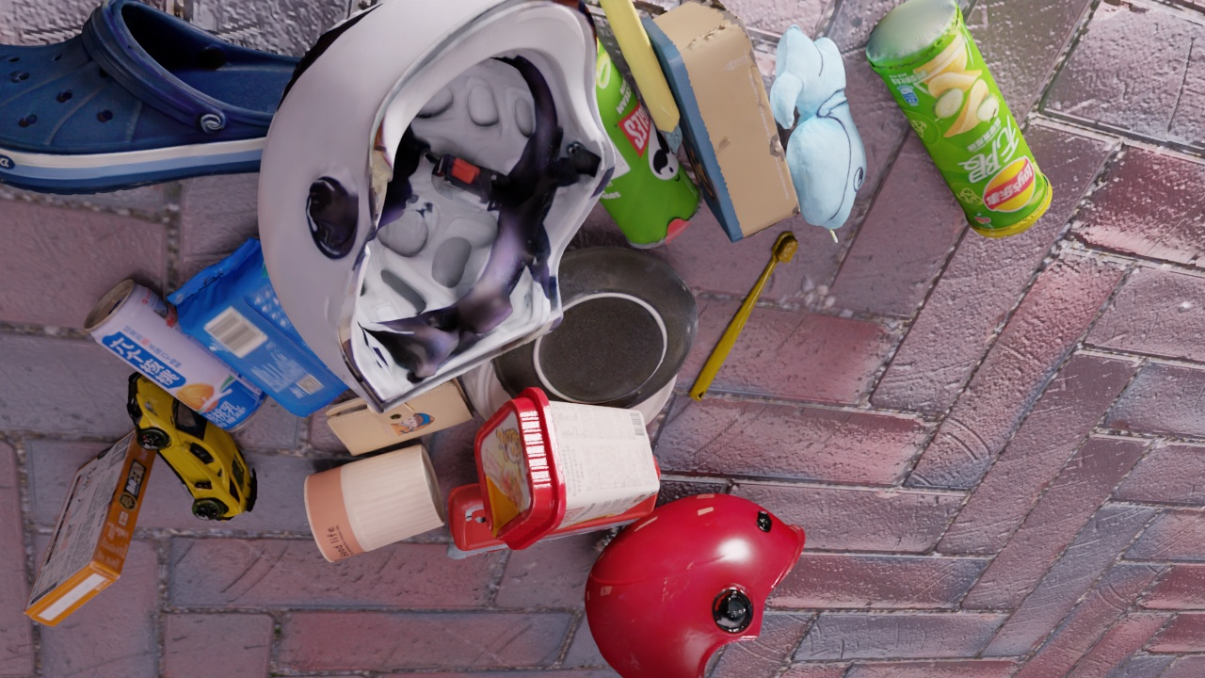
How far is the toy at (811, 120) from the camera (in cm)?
66.9
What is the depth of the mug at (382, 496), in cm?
80.3
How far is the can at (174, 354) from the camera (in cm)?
67.3
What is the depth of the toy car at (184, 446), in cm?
71.3
